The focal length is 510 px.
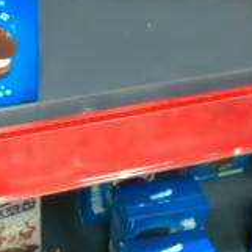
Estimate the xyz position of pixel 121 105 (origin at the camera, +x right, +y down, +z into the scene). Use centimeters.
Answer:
(-0.4, -1.1, 28.4)

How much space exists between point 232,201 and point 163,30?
471mm

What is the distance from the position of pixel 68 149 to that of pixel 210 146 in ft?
0.29

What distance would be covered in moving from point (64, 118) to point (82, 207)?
0.44 m

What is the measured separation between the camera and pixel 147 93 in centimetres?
28.9

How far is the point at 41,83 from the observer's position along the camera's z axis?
0.919 feet

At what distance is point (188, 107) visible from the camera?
29.2 cm

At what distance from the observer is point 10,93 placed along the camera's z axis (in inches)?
10.15

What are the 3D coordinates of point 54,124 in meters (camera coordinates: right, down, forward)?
(-0.038, -0.001, 0.266)

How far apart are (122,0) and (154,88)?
0.09 metres

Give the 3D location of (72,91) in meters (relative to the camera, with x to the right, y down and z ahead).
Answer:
(-0.030, -0.019, 0.279)

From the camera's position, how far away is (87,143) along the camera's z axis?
0.907 ft

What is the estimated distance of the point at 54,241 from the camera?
25.97 inches

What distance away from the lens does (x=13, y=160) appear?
26.2 centimetres

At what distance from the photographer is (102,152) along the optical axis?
28.3cm

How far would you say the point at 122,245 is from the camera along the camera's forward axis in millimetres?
550
